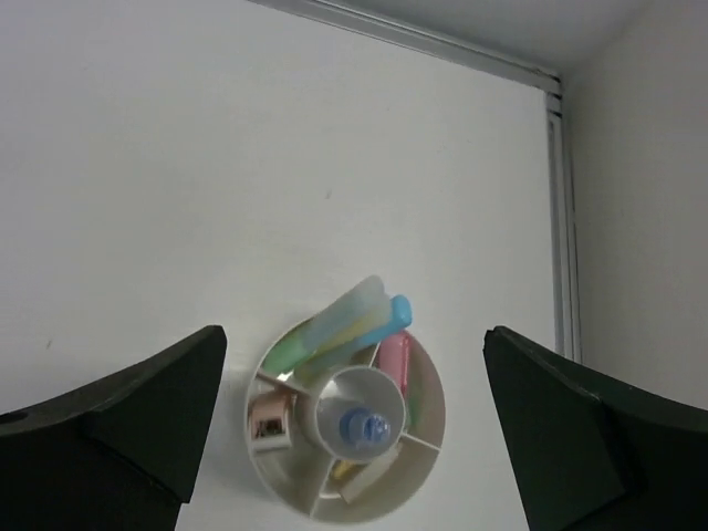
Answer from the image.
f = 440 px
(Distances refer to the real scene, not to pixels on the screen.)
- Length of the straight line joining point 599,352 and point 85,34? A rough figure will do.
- 644mm
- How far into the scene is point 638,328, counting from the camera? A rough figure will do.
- 464mm
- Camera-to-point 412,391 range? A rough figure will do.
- 332mm
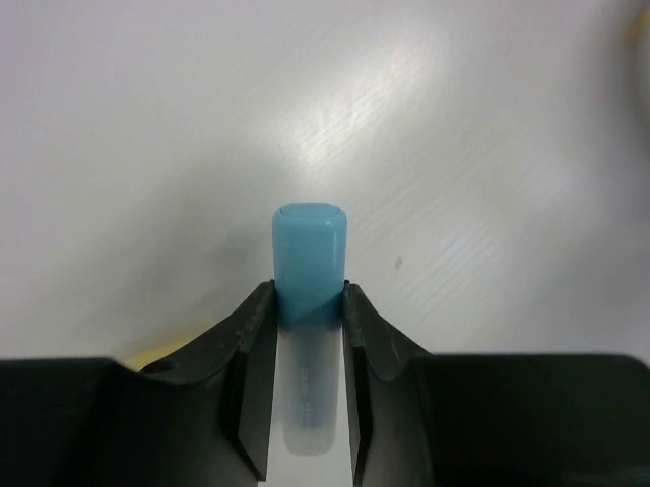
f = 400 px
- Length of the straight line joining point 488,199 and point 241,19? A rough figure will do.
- 169mm
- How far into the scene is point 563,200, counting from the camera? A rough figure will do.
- 245mm
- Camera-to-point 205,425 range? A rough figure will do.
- 57mm
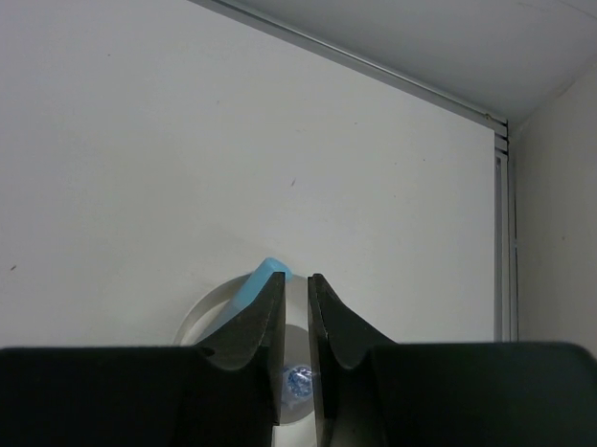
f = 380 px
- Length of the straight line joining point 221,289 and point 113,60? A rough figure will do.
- 324mm
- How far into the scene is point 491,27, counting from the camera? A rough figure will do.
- 509mm
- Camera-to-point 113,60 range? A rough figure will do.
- 435mm
